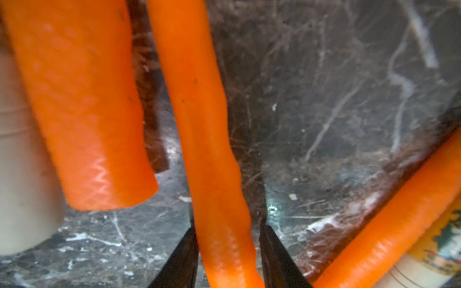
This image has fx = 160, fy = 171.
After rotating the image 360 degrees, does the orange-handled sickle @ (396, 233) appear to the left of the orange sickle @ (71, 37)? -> no
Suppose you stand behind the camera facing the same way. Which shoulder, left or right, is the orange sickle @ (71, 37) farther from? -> right
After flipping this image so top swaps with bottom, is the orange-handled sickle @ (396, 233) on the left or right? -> right
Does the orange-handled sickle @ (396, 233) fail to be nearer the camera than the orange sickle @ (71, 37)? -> yes
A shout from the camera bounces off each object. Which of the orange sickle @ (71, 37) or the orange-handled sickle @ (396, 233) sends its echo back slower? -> the orange-handled sickle
